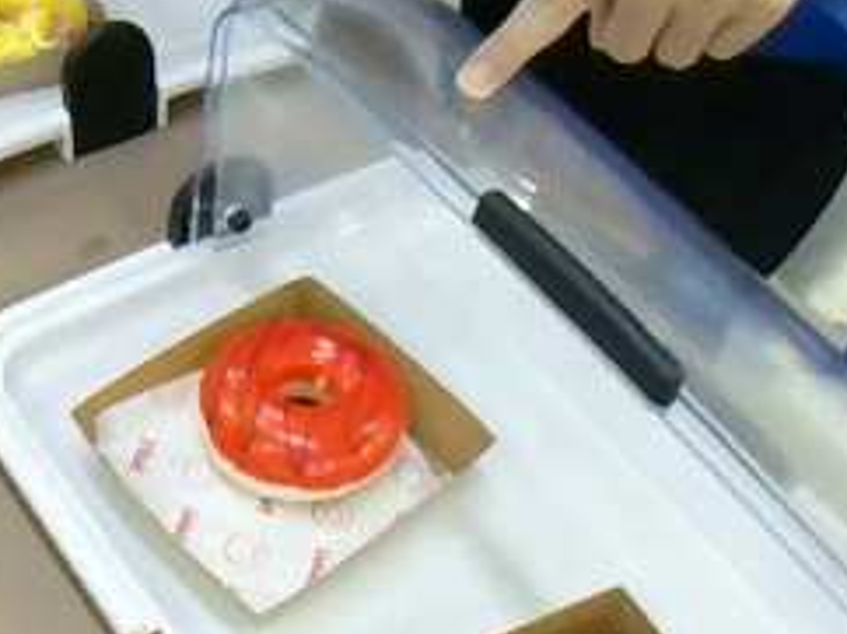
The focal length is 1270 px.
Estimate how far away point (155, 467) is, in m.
0.55
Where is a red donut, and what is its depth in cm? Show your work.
Position in the image: (302, 404)
Endpoints: (201, 409), (404, 409)
Size in the image = 404 − 201 = 203 px
True size ≈ 9.0 cm
Depth = focal length × true size ÷ size in the image = 1270 × 9.0 ÷ 203 = 56.3 cm
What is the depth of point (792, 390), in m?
0.40
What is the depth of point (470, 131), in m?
0.44
